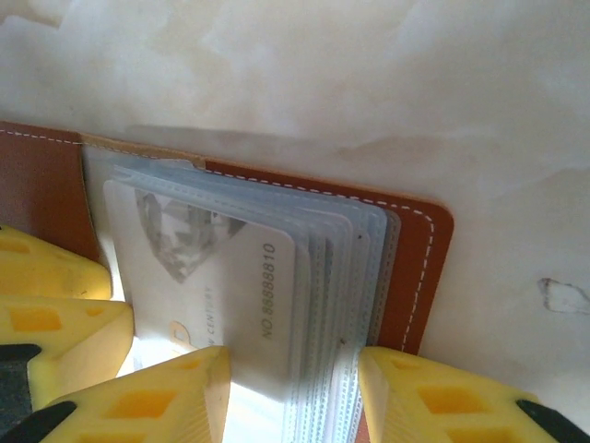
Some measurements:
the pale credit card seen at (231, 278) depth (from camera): 8 centimeters
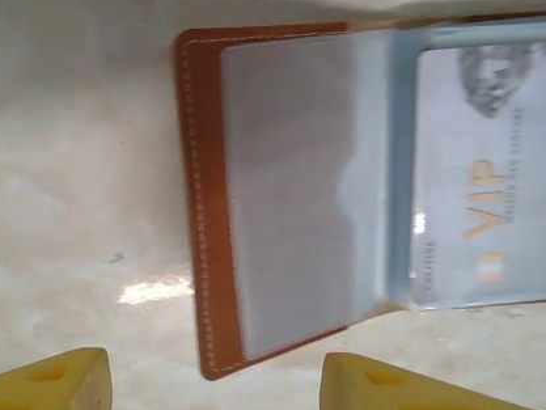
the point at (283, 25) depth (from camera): 17 centimeters
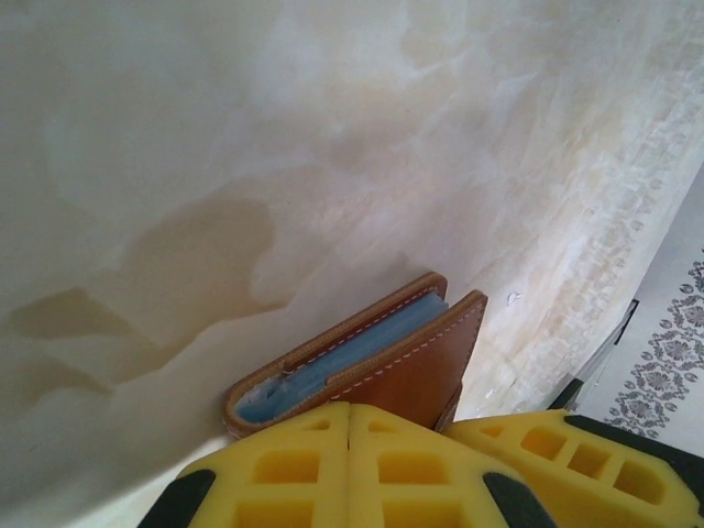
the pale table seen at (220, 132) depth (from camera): 6 centimeters
